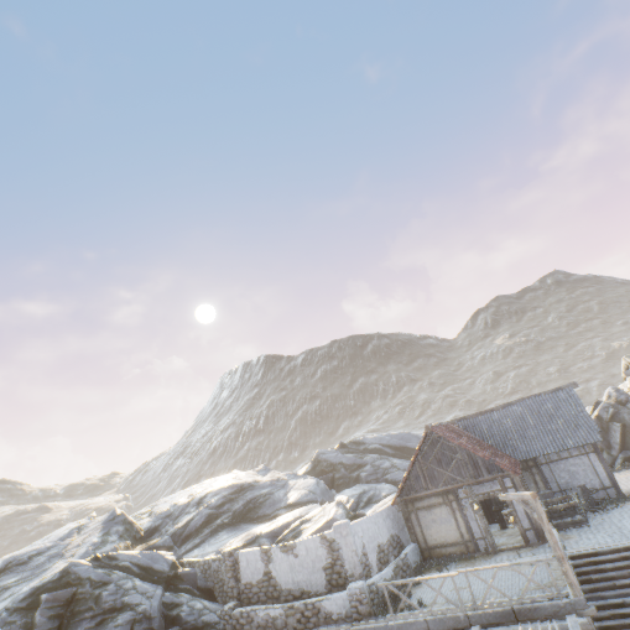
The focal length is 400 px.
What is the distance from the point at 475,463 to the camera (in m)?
19.5

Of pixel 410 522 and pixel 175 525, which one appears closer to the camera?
pixel 410 522

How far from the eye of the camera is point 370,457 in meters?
39.0

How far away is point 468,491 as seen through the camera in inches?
716

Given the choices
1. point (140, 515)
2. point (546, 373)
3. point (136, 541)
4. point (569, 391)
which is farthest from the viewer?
point (546, 373)

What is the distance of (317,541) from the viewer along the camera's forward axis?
56.9 feet

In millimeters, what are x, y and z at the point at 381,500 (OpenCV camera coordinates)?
(4905, 14059, 30225)

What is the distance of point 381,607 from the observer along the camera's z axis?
15.3 metres

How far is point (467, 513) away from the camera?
767 inches

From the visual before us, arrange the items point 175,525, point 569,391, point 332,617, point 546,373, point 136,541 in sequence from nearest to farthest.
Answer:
point 332,617 → point 569,391 → point 136,541 → point 175,525 → point 546,373

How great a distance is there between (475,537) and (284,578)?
9093 millimetres

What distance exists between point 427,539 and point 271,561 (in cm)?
772

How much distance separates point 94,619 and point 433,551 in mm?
15346

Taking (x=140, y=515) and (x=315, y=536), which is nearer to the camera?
(x=315, y=536)

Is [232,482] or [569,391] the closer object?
[569,391]

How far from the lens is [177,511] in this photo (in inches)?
1176

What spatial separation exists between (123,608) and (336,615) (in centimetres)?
895

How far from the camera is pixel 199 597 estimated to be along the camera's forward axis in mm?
19071

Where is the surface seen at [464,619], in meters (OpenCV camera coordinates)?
(4.89, 10.11, 13.50)

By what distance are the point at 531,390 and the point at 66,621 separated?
79.8m

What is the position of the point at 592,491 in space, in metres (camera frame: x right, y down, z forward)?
(14.66, 9.50, 21.93)

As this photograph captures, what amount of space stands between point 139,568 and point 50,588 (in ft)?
12.2

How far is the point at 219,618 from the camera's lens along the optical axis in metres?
17.7
